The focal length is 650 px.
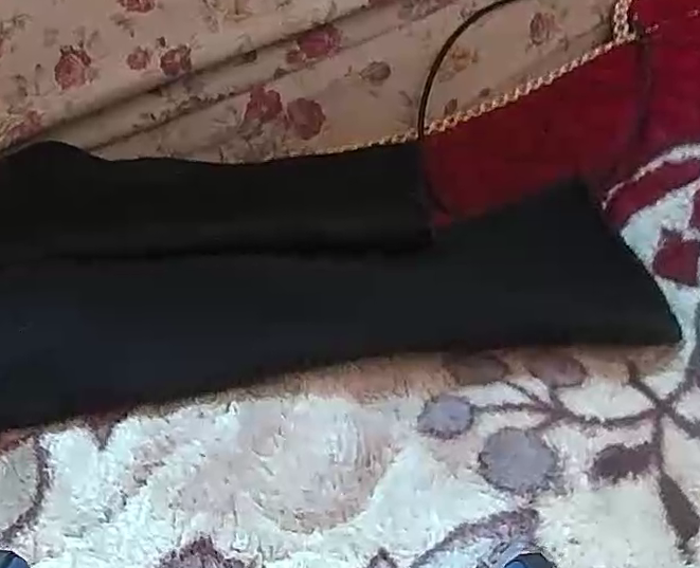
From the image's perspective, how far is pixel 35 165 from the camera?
0.352 meters

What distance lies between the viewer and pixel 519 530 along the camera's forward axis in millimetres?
182

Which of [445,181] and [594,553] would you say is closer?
[594,553]

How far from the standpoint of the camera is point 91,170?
357 millimetres

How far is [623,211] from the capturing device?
309 millimetres

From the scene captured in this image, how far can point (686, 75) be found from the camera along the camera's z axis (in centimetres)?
30.9

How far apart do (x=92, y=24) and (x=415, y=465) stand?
0.326 m

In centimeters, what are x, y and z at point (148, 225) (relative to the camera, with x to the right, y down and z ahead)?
(-10.1, -3.1, 32.2)

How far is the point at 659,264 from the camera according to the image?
28.3 cm

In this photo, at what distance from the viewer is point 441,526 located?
18.4 cm

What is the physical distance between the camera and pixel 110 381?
8.61 inches

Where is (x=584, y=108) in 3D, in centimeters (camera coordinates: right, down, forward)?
(13.3, -10.2, 34.5)

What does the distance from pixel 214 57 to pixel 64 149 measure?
0.106 metres

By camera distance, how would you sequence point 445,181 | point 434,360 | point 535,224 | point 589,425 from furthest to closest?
point 445,181, point 535,224, point 434,360, point 589,425

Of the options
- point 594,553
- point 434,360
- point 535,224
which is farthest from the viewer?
point 535,224

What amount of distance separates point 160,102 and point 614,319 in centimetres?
27.9

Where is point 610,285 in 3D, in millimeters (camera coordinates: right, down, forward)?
(112, -3, 266)

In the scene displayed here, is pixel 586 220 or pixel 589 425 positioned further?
pixel 586 220

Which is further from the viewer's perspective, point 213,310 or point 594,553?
point 213,310

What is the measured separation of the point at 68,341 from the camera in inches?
9.13

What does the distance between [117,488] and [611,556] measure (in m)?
0.156

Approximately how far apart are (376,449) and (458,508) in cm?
3.4

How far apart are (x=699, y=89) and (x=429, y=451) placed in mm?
245
